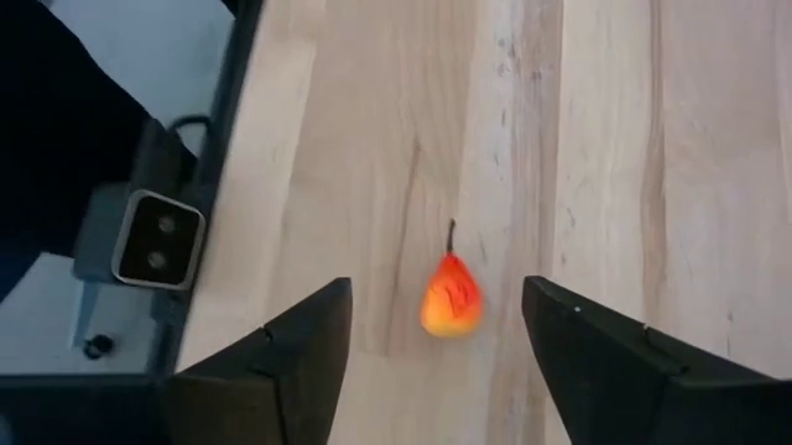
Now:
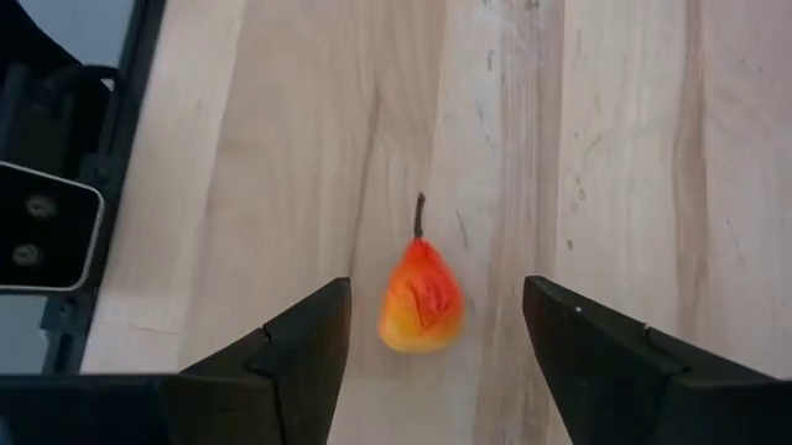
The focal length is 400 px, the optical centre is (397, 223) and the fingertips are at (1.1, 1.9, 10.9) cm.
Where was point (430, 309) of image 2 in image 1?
[459, 304]
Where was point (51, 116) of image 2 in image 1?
[169, 156]
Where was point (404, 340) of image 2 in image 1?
[440, 327]
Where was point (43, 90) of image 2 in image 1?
[165, 137]
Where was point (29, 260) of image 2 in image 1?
[155, 263]
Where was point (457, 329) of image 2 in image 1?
[478, 320]
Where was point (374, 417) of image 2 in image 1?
[413, 388]
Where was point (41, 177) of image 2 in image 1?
[167, 202]
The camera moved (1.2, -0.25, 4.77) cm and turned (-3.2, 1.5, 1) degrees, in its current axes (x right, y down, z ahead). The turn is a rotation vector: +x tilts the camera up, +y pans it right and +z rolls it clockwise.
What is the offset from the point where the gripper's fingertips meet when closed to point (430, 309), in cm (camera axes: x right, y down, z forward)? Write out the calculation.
Same point in image 1: (459, 304)
Lens distortion: small
With the camera's turn undone = (459, 304) rotated by (3.2, -1.5, -1) degrees = (449, 280)
Parallax in y = 280 − 309 = -29 px
Pixels from centre = 280 − 223 = 57 px
Depth = (focal length × move down − pixels from centre × move ahead) / parallax = (400 × (-0.25) − 57 × 4.77) / (-29) = (-100 − 271.89) / (-29) = -371.89 / (-29) = 12.8 cm
Right of the camera = (x − centre x) × depth / focal length = (430 − 397) × 12.8 / 400 = 1.1 cm
Down from the camera = (y − centre y) × depth / focal length = (309 − 223) × 12.8 / 400 = 2.8 cm
Offset = (right, down, depth) − fingertips = (1.1, 2.8, 12.8) − (1.1, 1.9, 10.9) = (0.0, 0.9, 1.9) cm
Would closing now pinch that exact spot? maybe
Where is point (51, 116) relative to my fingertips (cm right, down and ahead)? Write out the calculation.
Same point in image 1: (169, 156)
Lens distortion: small
With the camera's turn undone = (169, 156) rotated by (3.2, -1.5, -1) degrees = (151, 136)
Parallax in x = 151 − 51 = 100 px
Pixels from centre = 151 − 397 = -246 px
Depth = (focal length × move right − pixels from centre × move ahead) / parallax = (400 × 1.2 − (-246) × 4.77) / 100 = (480 − (-1173.42)) / 100 = 1653.42 / 100 = 16.5 cm
Right of the camera ≈ -14.5 cm
Down from the camera ≈ -4.5 cm
Offset = (right, down, depth) − fingertips = (-14.5, -4.5, 16.5) − (1.1, 1.9, 10.9) = (-15.6, -6.4, 5.6) cm
Would closing now pinch that exact spot? no
